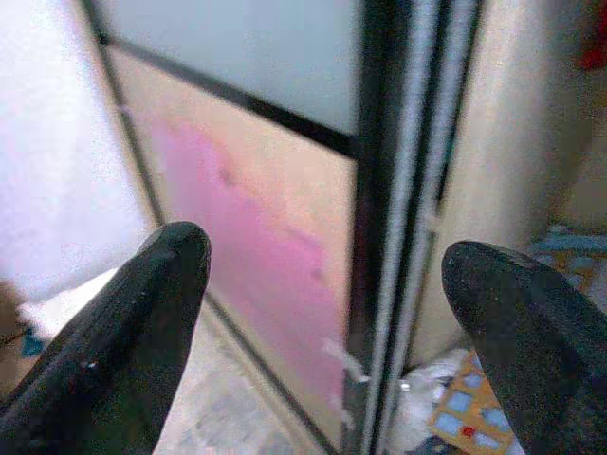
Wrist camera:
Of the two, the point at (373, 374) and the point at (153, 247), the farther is the point at (373, 374).
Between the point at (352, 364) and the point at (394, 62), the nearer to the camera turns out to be the point at (394, 62).
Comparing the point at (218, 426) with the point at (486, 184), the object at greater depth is the point at (218, 426).
